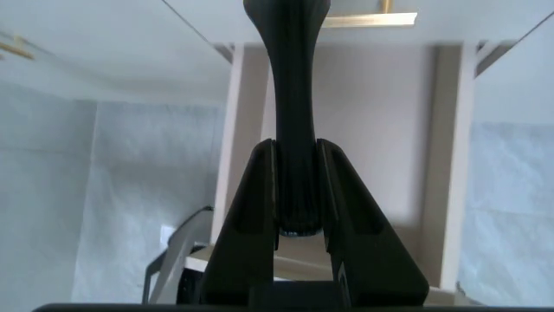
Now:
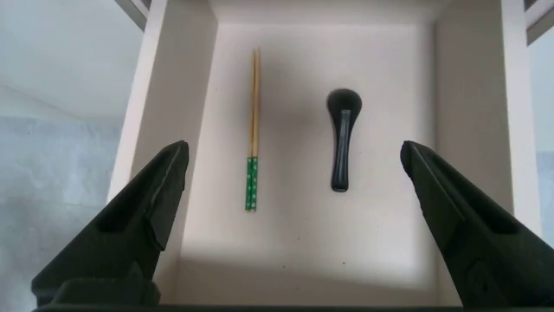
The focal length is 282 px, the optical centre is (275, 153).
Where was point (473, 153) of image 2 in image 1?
[443, 141]
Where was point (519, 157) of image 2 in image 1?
[461, 148]
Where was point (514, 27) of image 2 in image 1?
[467, 64]
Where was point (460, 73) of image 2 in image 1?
[444, 83]
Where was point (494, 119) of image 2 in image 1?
[453, 122]
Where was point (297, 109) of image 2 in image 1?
[329, 104]
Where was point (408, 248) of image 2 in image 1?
[404, 201]
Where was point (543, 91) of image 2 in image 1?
[514, 90]
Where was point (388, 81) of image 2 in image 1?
[397, 82]
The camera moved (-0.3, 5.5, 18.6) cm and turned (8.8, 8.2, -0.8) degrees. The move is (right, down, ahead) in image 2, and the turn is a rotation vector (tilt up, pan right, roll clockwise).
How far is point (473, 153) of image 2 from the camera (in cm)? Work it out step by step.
Same point in image 1: (443, 141)
Lens distortion: small
Corrected for the turn = (443, 141) rotated by (-8.8, -8.2, 0.8) degrees = (393, 186)
Shift in x = 393 - 473 = -80 px
Pixels from centre = 393 - 275 = 118 px
Depth = (focal length * move right - pixels from centre * move ahead) / shift = (282 * (-0.3) - 118 * 18.6) / (-80) = (-84.6 - 2194.8) / (-80) = -2279.4 / (-80) = 28.5 cm
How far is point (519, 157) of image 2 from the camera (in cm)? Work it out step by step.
Same point in image 1: (461, 148)
Lens distortion: small
Corrected for the turn = (461, 148) rotated by (-8.8, -8.2, 0.8) degrees = (409, 192)
Shift in x = 409 - 519 = -110 px
Pixels from centre = 409 - 275 = 134 px
Depth = (focal length * move right - pixels from centre * move ahead) / shift = (282 * (-0.3) - 134 * 18.6) / (-110) = (-84.6 - 2492.4) / (-110) = -2577 / (-110) = 23.4 cm
